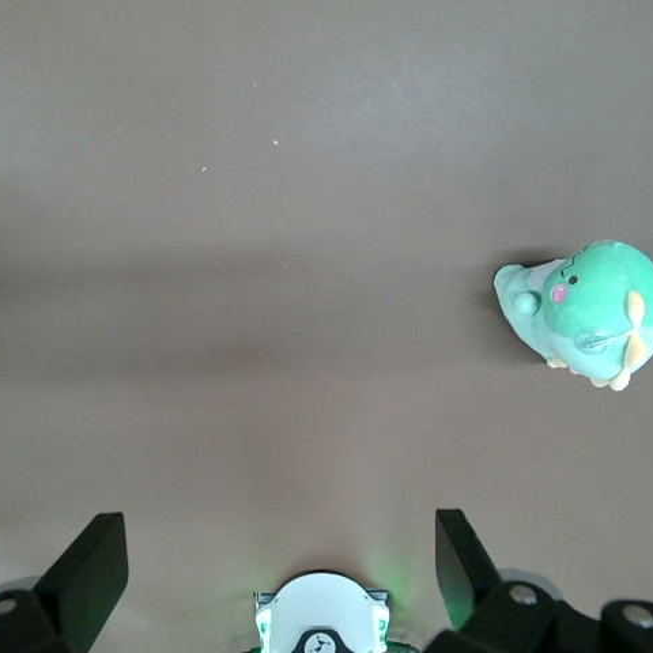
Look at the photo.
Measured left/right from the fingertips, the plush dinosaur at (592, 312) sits 24.9 cm to the right.
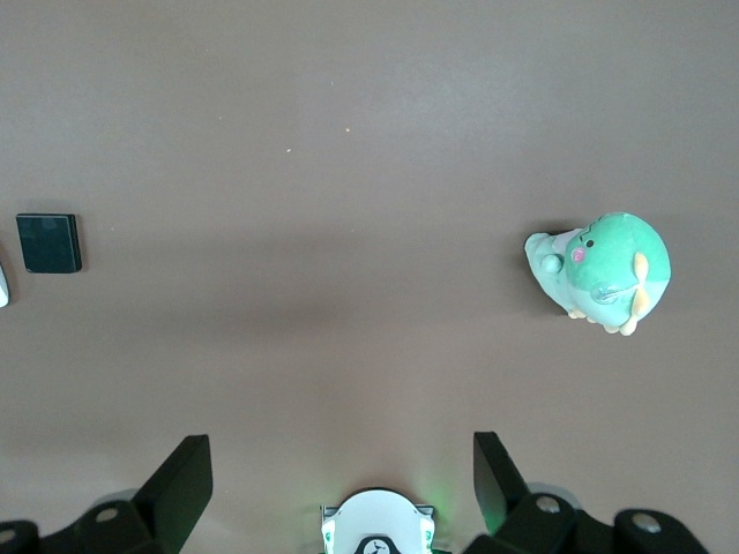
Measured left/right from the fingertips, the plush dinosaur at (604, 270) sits 25.6 cm to the right.
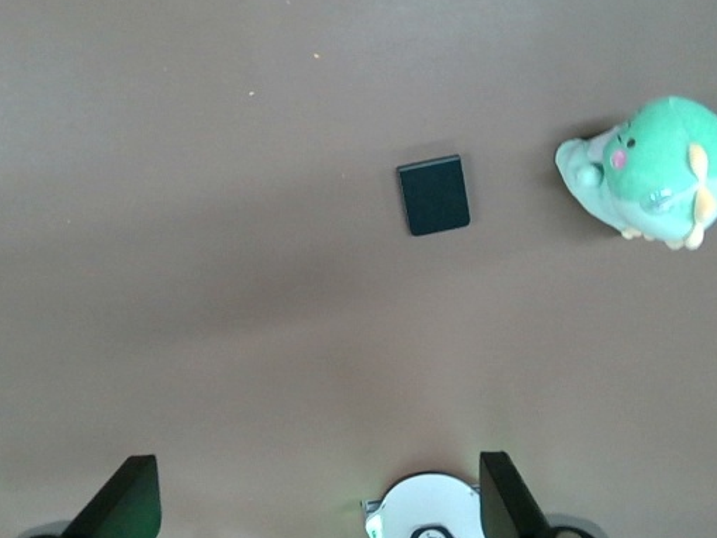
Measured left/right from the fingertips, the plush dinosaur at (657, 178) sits 26.8 cm to the right.
